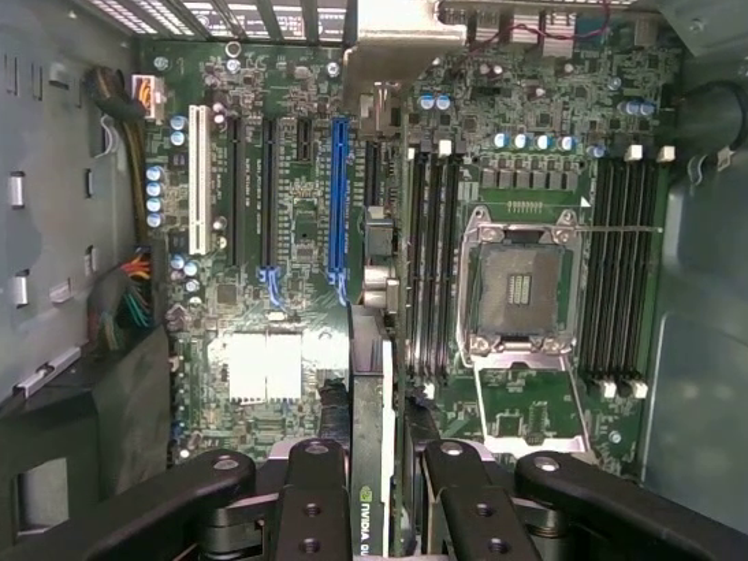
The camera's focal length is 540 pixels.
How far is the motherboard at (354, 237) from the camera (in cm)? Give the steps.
Actual size: about 31.5 cm
Endpoints: (151, 231), (659, 246)
Size in the image = sqrt((659 - 151)^2 + (246 - 231)^2) = 508 px
Depth = focal length * actual size / size in the image = 540 * 31.5 / 508 = 33.5 cm
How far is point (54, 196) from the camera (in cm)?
23.1
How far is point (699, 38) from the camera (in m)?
0.264
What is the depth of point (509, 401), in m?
0.348
